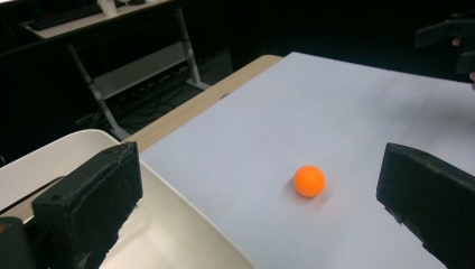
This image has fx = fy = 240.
Operator: 2.4in of clearance, enough for the ping-pong ball?
Robot: Yes.
Operator: Camera distance of the ping-pong ball in inches?
Robot: 12.1in.
